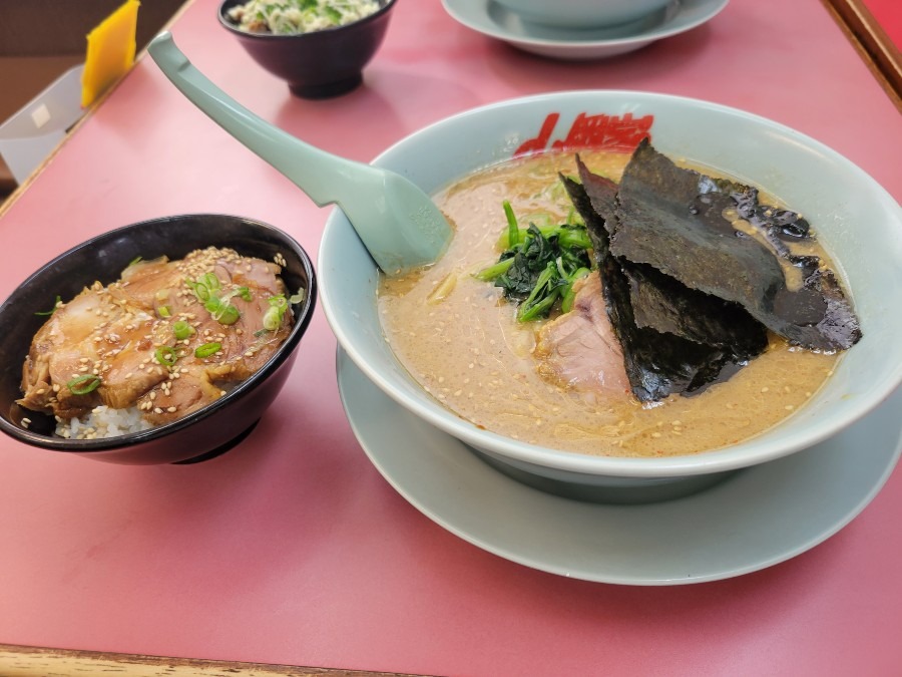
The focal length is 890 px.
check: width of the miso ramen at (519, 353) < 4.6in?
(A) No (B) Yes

A

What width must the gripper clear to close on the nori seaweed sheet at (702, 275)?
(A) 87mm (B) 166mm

A

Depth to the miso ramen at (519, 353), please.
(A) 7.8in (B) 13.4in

B

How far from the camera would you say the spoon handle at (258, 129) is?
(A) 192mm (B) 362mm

B

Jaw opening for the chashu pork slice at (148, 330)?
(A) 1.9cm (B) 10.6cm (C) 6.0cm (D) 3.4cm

C

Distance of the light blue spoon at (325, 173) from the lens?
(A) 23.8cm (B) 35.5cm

B

